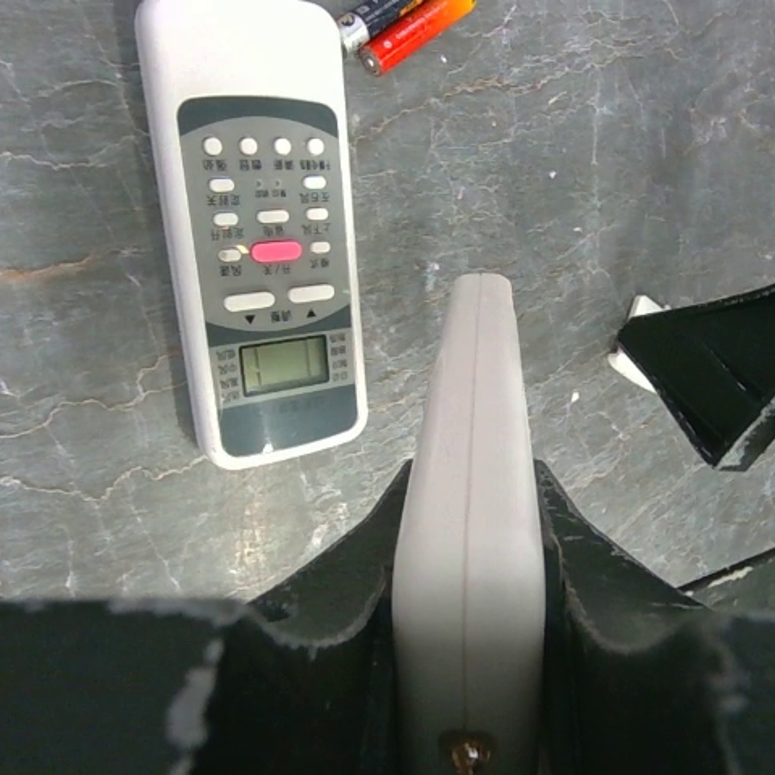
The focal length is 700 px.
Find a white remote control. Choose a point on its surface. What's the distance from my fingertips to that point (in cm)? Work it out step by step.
Where the fingertips would meet: pixel (476, 480), depth ≈ 14.9 cm
White remote control: pixel (241, 57), depth ≈ 18.4 cm
Ahead = object depth - fingertip depth = 18.4 - 14.9 = 3.5 cm
Right of the fingertips ≈ -6.3 cm
Down from the fingertips ≈ -10.8 cm
Total distance = √(ahead² + right² + down²) = √(3.5² + (-6.3)² + (-10.8)²) = 13.0 cm
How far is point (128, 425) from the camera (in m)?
0.20
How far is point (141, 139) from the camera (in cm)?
18.9
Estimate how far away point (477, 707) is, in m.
0.07
